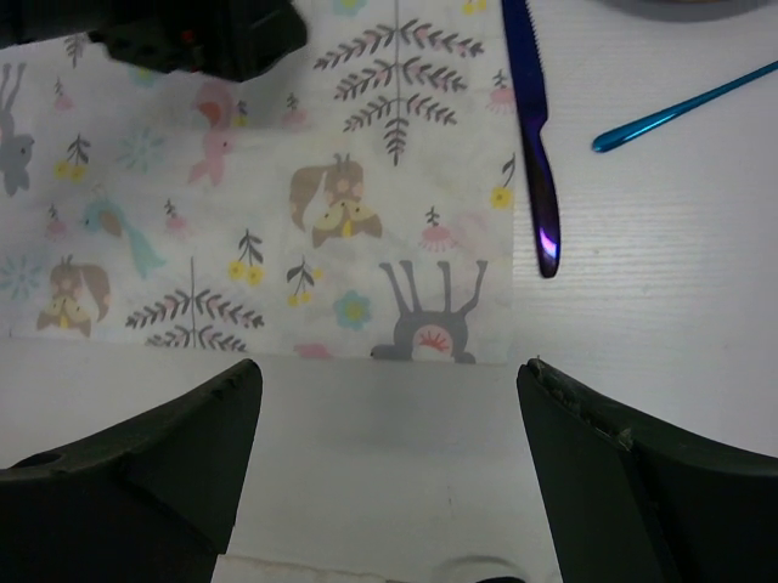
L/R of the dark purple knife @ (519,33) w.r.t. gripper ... right
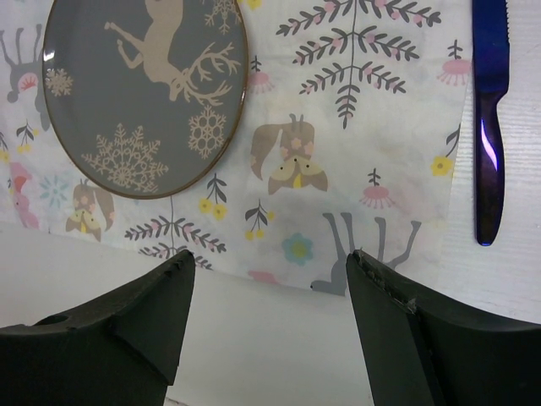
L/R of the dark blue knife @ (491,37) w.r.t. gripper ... right
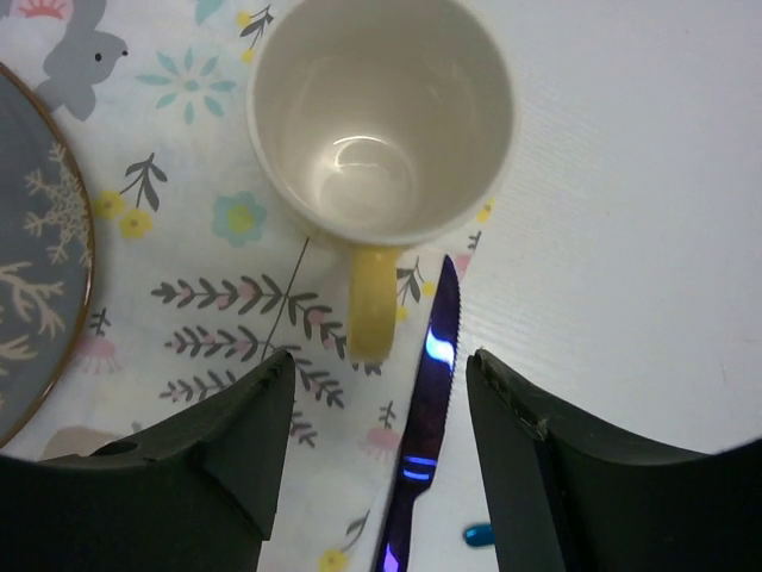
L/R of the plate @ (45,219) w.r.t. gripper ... left
